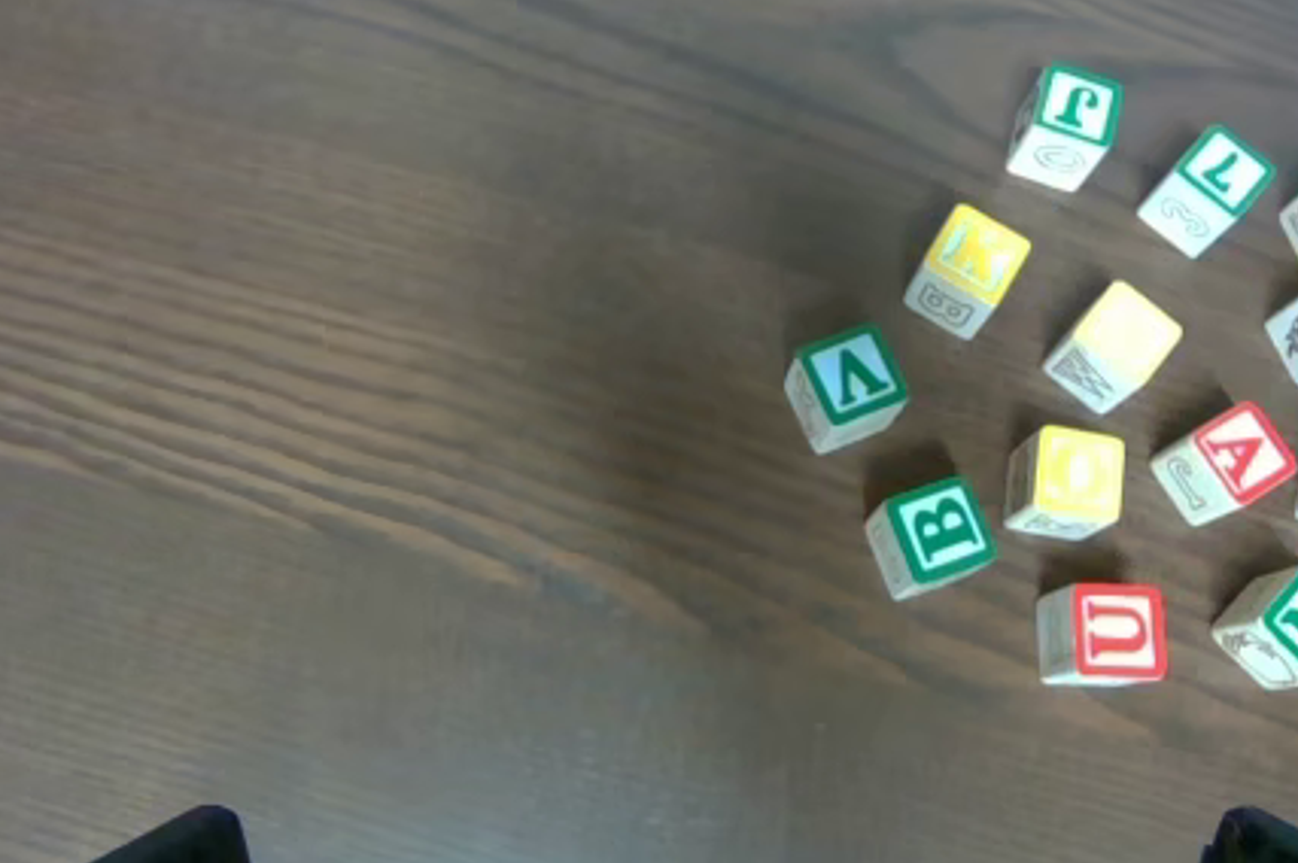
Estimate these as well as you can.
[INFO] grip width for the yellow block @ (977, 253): 30 millimeters
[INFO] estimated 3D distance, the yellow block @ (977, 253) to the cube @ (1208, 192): 95 millimeters
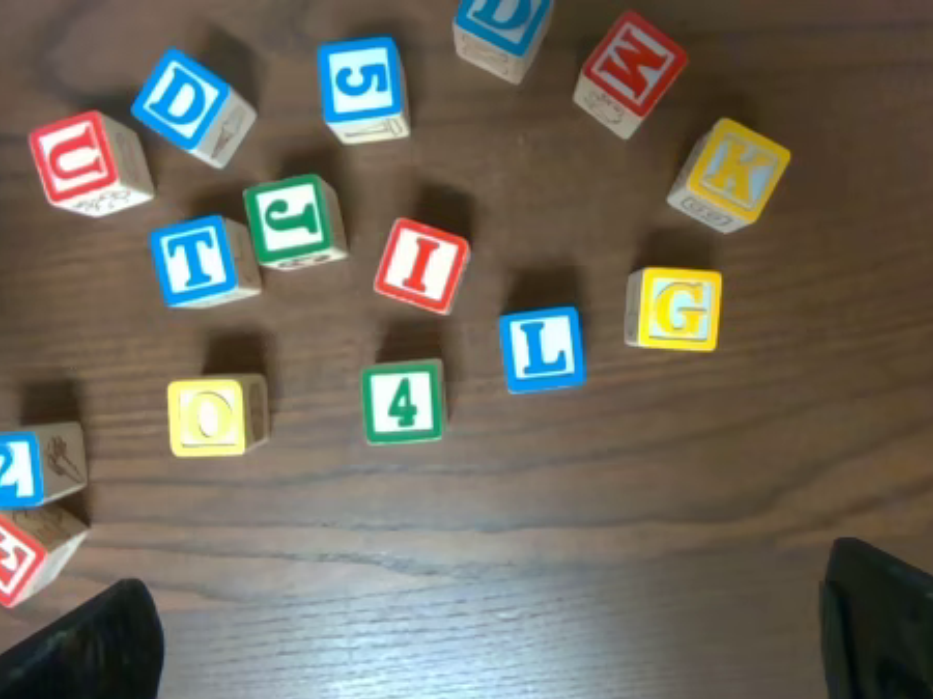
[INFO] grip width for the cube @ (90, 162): 39 millimeters
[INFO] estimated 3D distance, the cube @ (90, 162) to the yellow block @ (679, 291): 234 millimeters
